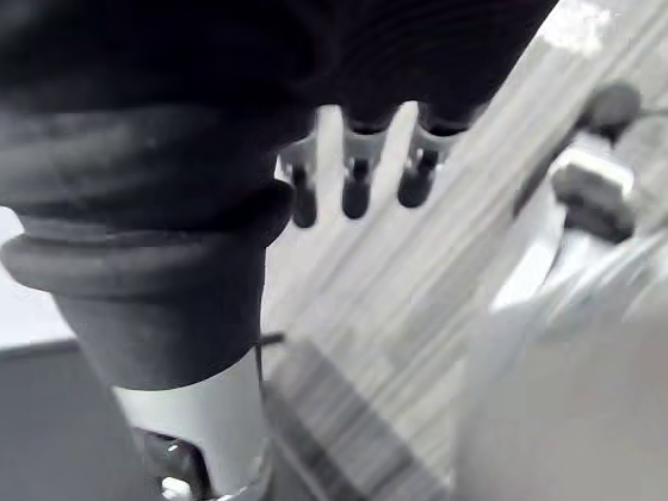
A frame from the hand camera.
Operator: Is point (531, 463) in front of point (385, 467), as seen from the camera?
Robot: Yes
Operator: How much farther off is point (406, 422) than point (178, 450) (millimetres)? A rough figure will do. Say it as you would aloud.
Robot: Five hundred seventy-eight millimetres
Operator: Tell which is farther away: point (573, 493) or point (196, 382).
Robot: Point (573, 493)
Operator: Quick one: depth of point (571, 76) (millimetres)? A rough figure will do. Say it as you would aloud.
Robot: Four hundred eighty-three millimetres
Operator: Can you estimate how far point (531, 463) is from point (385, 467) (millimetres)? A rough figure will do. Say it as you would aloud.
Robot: Five hundred seventy-one millimetres
